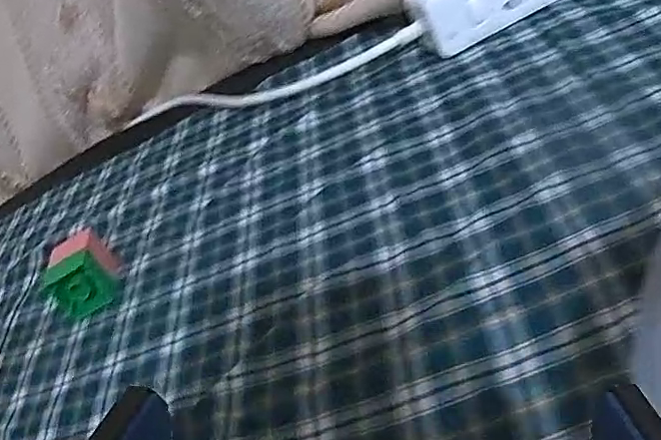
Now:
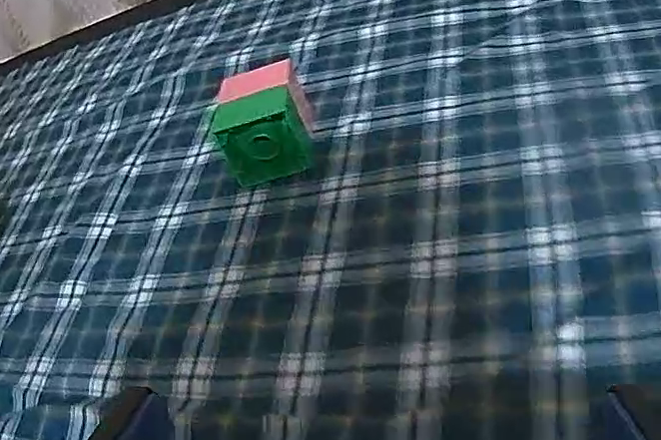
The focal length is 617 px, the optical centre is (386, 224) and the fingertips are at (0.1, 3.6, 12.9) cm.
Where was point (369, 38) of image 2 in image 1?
[158, 196]
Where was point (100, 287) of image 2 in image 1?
out of view
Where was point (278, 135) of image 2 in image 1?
[87, 281]
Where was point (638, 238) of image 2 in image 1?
[291, 301]
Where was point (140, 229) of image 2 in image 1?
[17, 361]
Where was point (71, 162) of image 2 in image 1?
out of view
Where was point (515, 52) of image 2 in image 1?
[244, 186]
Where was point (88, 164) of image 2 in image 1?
out of view
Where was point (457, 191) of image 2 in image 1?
[192, 295]
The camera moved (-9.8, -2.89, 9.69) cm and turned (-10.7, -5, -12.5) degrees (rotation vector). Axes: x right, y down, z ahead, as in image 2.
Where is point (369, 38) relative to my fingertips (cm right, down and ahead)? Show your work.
Match in image 1: (158, 196)
Lens distortion: too large to triangulate
Depth ~ 30.8 cm
Right of the camera ~ -0.8 cm
Down from the camera ~ -9.6 cm
From the fingertips = (right, down, depth) - fingertips = (-0.8, -9.6, 30.8) - (0.1, 3.6, 12.9) = (-0.9, -13.2, 17.9) cm
Would the fingertips close on that exact spot? no
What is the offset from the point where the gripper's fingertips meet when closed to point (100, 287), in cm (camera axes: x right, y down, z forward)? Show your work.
Match in image 1: out of view, so can't triangulate
Depth ~ 23.4 cm
Right of the camera ~ -11.8 cm
Down from the camera ~ 2.6 cm
From the fingertips = (right, down, depth) - fingertips = (-11.8, 2.6, 23.4) - (0.1, 3.6, 12.9) = (-11.9, -1.0, 10.5) cm
Would the fingertips close on that exact spot? no
